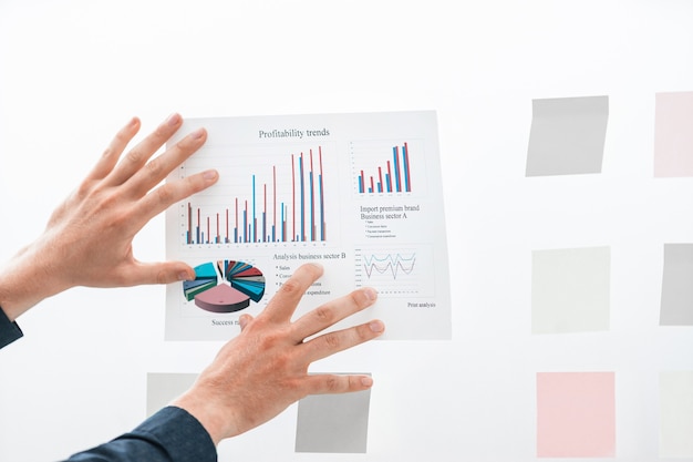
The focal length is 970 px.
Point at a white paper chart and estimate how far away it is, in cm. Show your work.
Position in the image: (312, 219)
Opposite edges: (166, 235), (443, 208)
Size in the image = √((443 - 166)² + (235 - 208)²) = 278 px
Physical size ≈ 24.9 cm
Depth = focal length · physical size / size in the image = 970 · 24.9 / 278 = 86.9 cm
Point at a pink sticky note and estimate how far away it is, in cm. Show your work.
Position in the image: (576, 414)
Opposite edges: (575, 372), (577, 457)
Size in the image = √((577 - 575)² + (457 - 372)²) = 85 px
Physical size ≈ 8.1 cm
Depth = focal length · physical size / size in the image = 970 · 8.1 / 85 = 92.4 cm
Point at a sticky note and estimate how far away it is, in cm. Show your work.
Position in the image: (567, 135)
Opposite edges: (528, 175), (606, 96)
Size in the image = √((606 - 528)² + (175 - 96)²) = 111 px
Physical size ≈ 10.6 cm
Depth = focal length · physical size / size in the image = 970 · 10.6 / 111 = 92.6 cm
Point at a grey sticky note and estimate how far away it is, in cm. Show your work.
Position in the image: (570, 290)
Opposite edges: (554, 332), (588, 247)
Size in the image = √((588 - 554)² + (332 - 247)²) = 92 px
Physical size ≈ 8.8 cm
Depth = focal length · physical size / size in the image = 970 · 8.8 / 92 = 92.8 cm
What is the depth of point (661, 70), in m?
0.926
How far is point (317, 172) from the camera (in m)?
0.871
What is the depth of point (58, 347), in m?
0.991
